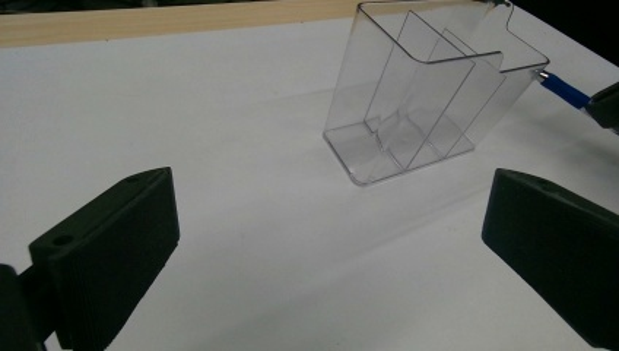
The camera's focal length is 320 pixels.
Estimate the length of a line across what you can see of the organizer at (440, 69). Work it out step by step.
True size ≈ 13.2 cm
Edge pixels: (334, 94), (525, 90)
Size in pixels = sqrt((525 - 334)^2 + (94 - 90)^2) = 191 px
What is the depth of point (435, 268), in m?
0.20
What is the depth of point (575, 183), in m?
0.27
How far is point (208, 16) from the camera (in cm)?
37.4
